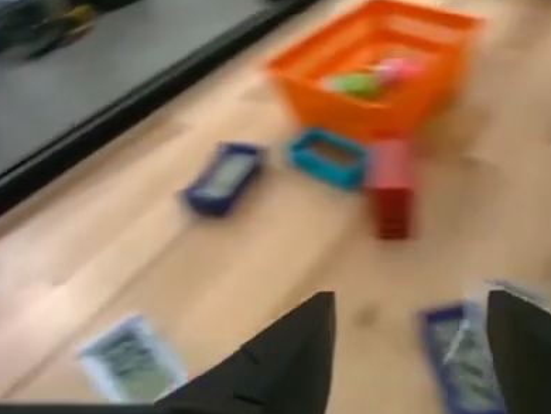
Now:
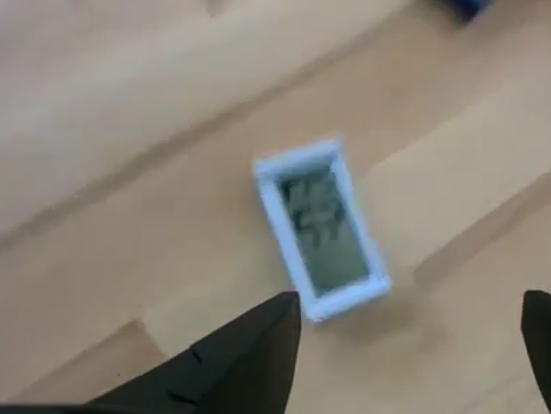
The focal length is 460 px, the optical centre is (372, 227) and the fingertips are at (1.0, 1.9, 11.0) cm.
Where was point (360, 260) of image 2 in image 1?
[168, 376]
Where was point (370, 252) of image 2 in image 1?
[174, 367]
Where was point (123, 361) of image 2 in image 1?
out of view
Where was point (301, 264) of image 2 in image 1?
[118, 397]
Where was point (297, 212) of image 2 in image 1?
[116, 365]
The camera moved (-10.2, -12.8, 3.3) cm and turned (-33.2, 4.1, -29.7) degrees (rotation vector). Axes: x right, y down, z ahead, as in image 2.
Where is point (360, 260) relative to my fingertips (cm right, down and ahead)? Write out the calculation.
Same point in image 1: (168, 376)
Lens distortion: small
With the camera's turn undone = (168, 376) rotated by (33.2, -4.1, 29.7) degrees = (137, -30)
Disparity in y = -30 - 260 = -290 px
Pixels from centre = -30 - 227 = -257 px
Depth = (focal length × move down - pixels from centre × move ahead) / disparity = (460 × (-12.8) - (-257) × 3.3) / (-290) = (-5888 - (-848.1)) / (-290) = -5039.9 / (-290) = 17.4 cm
Right of the camera = (x - centre x) × depth / focal length = (360 - 372) × 17.4 / 460 = -0.5 cm
Down from the camera = (y - centre y) × depth / focal length = (260 - 227) × 17.4 / 460 = 1.2 cm
Offset = (right, down, depth) - fingertips = (-0.5, 1.2, 17.4) - (1.0, 1.9, 11.0) = (-1.5, -0.7, 6.4) cm
Between the fingers? no
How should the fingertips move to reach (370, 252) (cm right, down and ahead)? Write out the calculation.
Same point in image 1: (174, 367)
Lens distortion: small
With the camera's turn undone = (174, 367) rotated by (33.2, -4.1, 29.7) degrees = (145, -36)
Disparity in y = -36 - 252 = -288 px
Pixels from centre = -36 - 227 = -263 px
Depth = (focal length × move down - pixels from centre × move ahead) / disparity = (460 × (-12.8) - (-263) × 3.3) / (-288) = (-5888 - (-867.9)) / (-288) = -5020.1 / (-288) = 17.4 cm
Right of the camera = (x - centre x) × depth / focal length = (370 - 372) × 17.4 / 460 = -0.1 cm
Down from the camera = (y - centre y) × depth / focal length = (252 - 227) × 17.4 / 460 = 0.9 cm
Offset = (right, down, depth) - fingertips = (-0.1, 0.9, 17.4) - (1.0, 1.9, 11.0) = (-1.1, -1.0, 6.4) cm
Between the fingers? no
